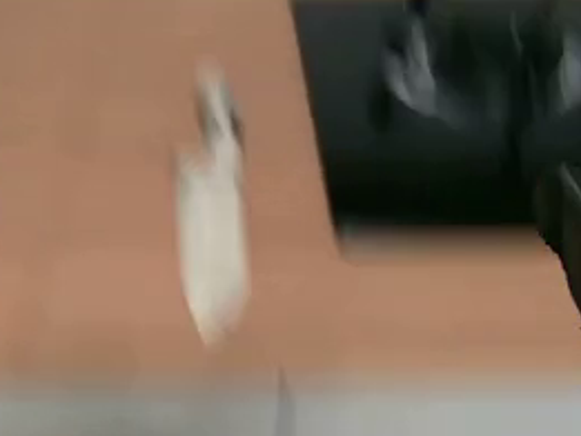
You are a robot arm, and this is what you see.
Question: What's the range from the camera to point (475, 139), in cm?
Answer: about 61.9 cm

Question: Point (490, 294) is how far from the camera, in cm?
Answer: about 49.3 cm

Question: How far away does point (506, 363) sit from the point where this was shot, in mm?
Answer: about 457 mm

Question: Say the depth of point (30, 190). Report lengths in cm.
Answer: about 52.6 cm

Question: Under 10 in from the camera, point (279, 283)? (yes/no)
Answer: no

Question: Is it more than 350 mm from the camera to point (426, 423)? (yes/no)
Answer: yes

